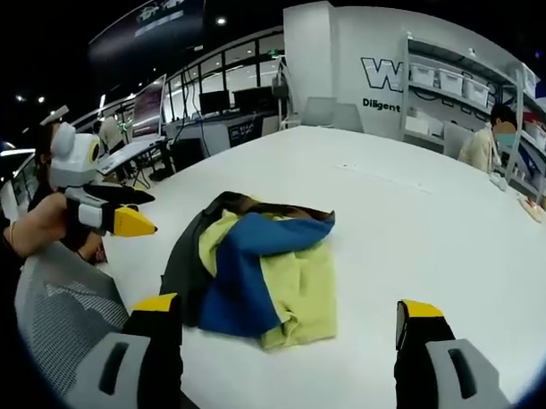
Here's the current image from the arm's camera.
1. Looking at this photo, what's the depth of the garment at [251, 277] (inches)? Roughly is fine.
6 inches
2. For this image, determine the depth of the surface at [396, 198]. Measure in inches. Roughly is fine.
14 inches
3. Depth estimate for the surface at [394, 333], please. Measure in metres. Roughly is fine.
0.13 metres
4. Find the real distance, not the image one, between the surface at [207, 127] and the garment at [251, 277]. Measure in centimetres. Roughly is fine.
236 centimetres
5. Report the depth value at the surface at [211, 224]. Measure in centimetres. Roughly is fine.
29 centimetres
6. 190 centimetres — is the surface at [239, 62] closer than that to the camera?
No
